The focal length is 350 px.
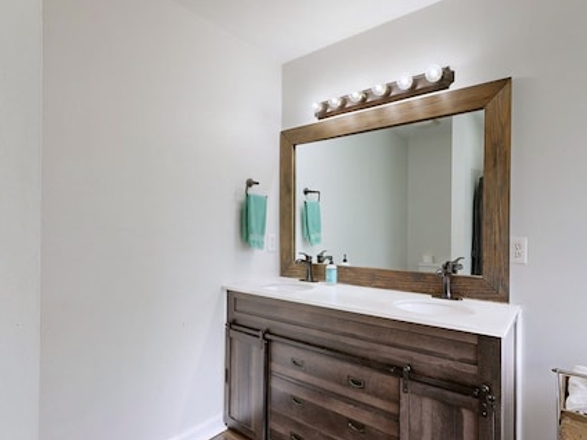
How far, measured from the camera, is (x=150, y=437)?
6.40ft

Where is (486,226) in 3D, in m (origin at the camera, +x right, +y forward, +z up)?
(1.01, 1.72, -0.03)

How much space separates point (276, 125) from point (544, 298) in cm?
207

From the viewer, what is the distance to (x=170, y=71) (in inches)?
81.9

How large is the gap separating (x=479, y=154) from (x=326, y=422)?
1.59 metres

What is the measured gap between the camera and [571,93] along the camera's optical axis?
4.97 ft

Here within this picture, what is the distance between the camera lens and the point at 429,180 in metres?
2.03

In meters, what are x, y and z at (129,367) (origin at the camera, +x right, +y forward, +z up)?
(-0.83, 1.89, -0.77)

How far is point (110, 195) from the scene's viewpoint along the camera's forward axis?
6.01 feet

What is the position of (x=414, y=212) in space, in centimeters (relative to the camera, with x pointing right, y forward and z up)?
(76, 209, 5)

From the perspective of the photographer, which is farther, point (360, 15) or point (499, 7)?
point (360, 15)

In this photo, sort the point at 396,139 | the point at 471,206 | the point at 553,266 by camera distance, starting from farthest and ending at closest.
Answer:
the point at 396,139
the point at 471,206
the point at 553,266

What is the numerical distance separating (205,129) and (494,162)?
167cm

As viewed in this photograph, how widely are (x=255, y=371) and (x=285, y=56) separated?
219cm

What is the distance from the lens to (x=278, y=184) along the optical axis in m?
2.69

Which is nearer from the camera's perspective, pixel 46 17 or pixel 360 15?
pixel 46 17

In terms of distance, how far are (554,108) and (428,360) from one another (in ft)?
4.31

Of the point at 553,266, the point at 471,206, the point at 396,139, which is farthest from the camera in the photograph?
the point at 396,139

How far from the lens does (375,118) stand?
7.17 feet

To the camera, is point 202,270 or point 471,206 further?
point 202,270

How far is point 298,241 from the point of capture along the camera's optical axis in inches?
103

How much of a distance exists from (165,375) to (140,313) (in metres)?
0.40

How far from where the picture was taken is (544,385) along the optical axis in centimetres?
152
